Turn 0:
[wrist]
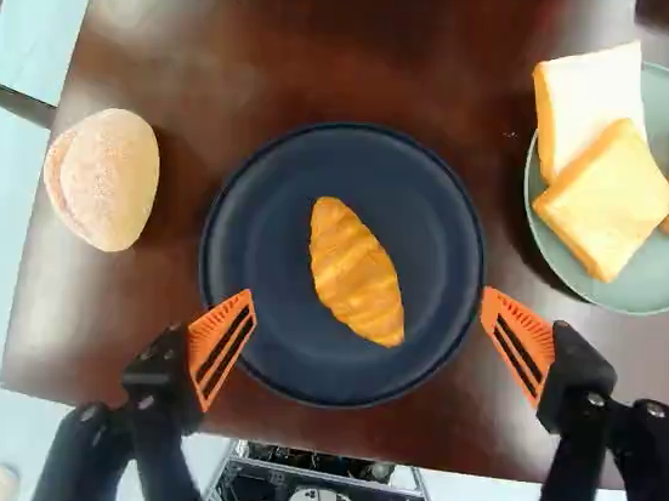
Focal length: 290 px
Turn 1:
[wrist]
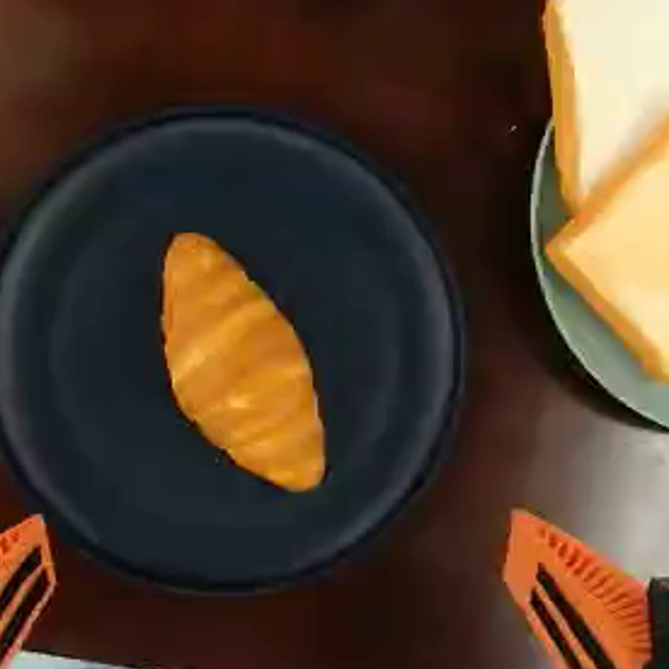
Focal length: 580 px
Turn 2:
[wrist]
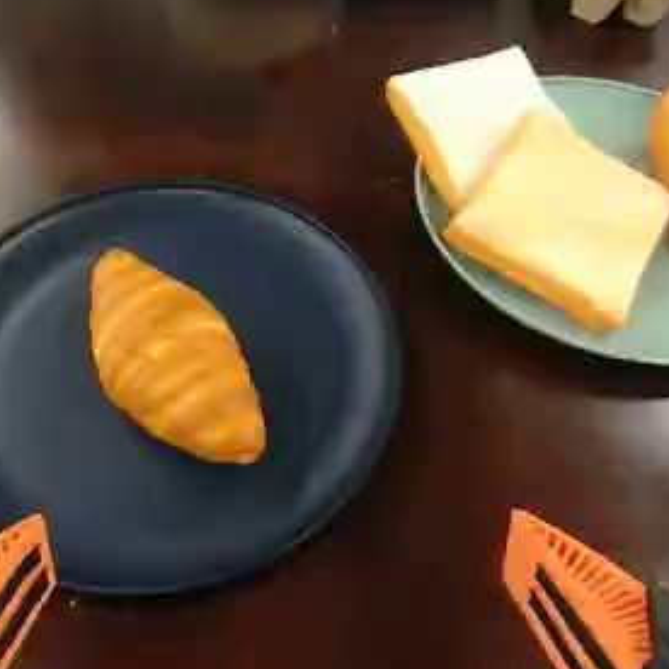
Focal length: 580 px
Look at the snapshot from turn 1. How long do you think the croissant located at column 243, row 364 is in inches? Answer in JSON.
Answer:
{"estimate_in": 5.6}
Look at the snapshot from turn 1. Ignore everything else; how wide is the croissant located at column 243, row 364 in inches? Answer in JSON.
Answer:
{"estimate_in": 2.6}
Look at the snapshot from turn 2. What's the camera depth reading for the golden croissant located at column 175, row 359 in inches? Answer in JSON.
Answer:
{"estimate_in": 10.6}
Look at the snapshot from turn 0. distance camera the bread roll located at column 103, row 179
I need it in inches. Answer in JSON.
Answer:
{"estimate_in": 8.2}
